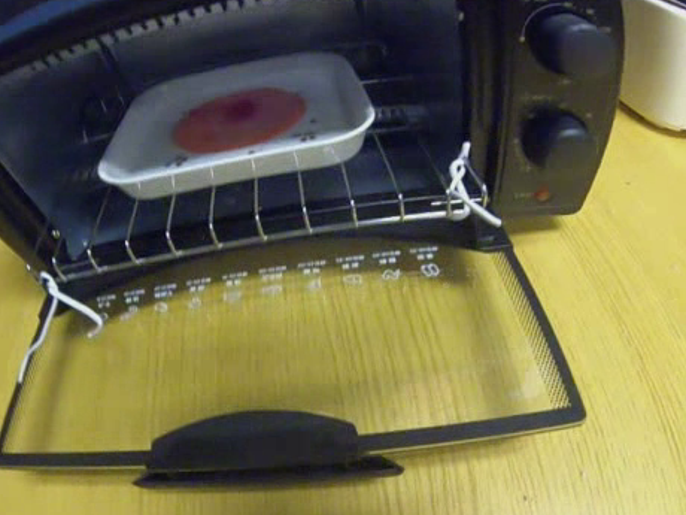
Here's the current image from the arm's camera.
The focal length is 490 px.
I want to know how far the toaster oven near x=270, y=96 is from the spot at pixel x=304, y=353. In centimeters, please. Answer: Approx. 18.2 cm.
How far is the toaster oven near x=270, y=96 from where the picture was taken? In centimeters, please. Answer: Approx. 29.4 cm.
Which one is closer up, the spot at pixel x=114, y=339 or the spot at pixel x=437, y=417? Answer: The spot at pixel x=437, y=417.
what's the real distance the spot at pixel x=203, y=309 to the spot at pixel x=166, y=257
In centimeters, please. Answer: Approx. 4.6 cm.
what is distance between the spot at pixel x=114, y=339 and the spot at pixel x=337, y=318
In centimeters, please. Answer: Approx. 13.8 cm.
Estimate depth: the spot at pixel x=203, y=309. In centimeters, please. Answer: Approx. 27.7 cm.
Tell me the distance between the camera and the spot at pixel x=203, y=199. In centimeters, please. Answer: Approx. 26.3 cm.
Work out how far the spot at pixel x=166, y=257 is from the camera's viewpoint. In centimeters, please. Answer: Approx. 25.1 cm.
